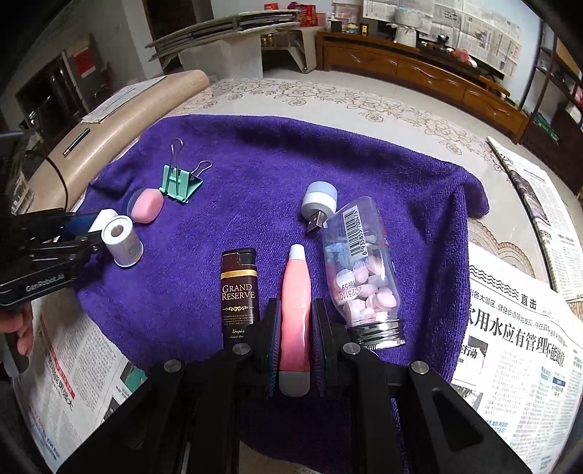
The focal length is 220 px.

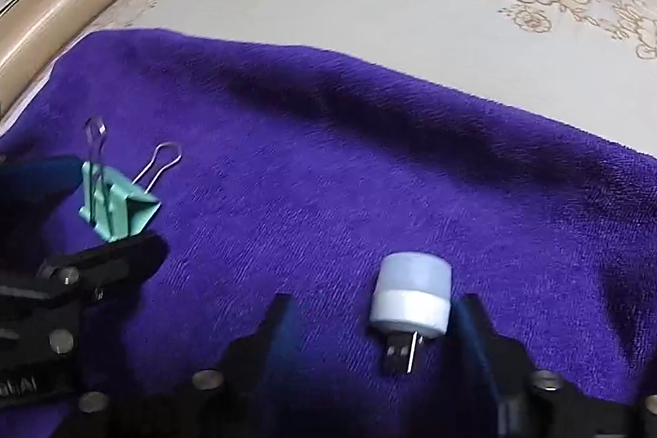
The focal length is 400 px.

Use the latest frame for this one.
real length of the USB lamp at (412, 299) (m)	0.036
